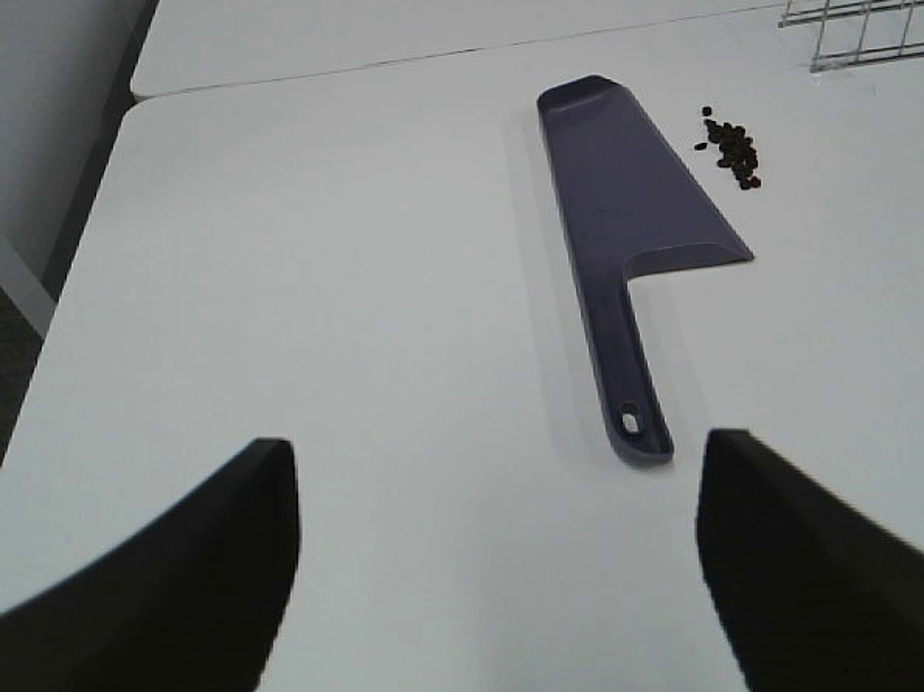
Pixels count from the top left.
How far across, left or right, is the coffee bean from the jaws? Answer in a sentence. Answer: Lining my fingers up with the coffee bean takes a sideways move of 165 millimeters right.
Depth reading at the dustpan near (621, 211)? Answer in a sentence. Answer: Relative to the camera, the dustpan sits at a depth of 490 millimeters.
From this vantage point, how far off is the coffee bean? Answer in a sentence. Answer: In camera coordinates, the coffee bean has a depth of 519 millimeters.
